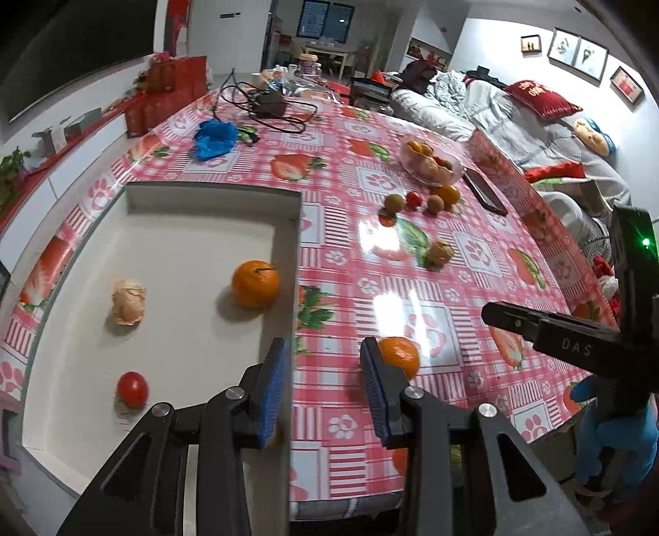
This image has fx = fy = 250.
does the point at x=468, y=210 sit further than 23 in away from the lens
No
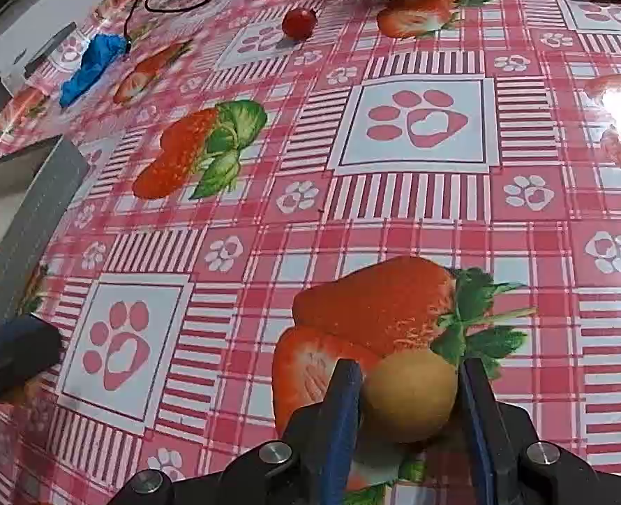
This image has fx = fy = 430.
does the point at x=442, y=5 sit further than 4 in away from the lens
Yes
